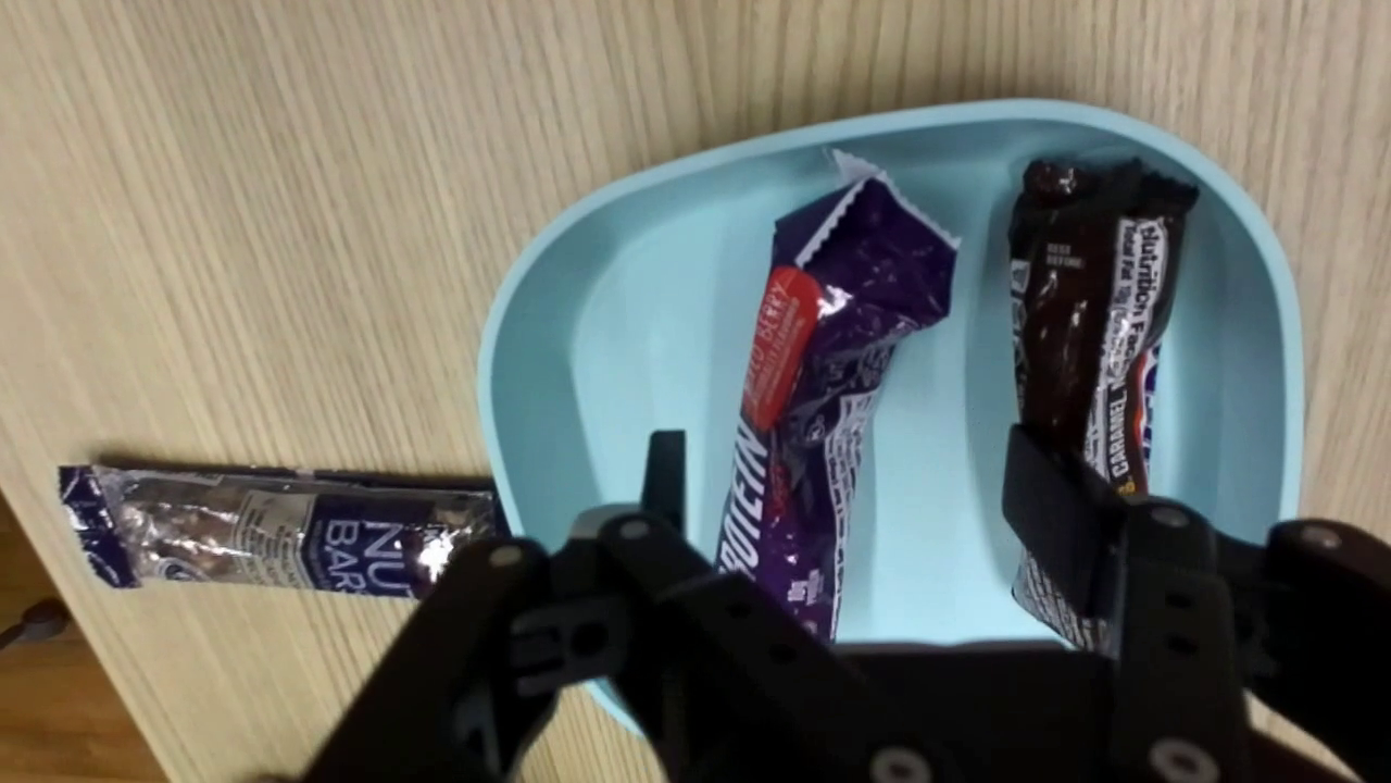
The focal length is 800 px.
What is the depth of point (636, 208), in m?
0.202
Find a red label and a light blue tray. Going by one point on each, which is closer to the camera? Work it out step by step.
Red label: pixel (785, 324), depth ≈ 17.7 cm
Light blue tray: pixel (621, 319), depth ≈ 22.3 cm
Comparison: 17.7 < 22.3
Closer: red label
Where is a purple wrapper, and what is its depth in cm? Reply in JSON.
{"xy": [856, 291], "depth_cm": 17.1}
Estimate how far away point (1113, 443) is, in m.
0.173
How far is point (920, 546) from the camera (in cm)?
23.6
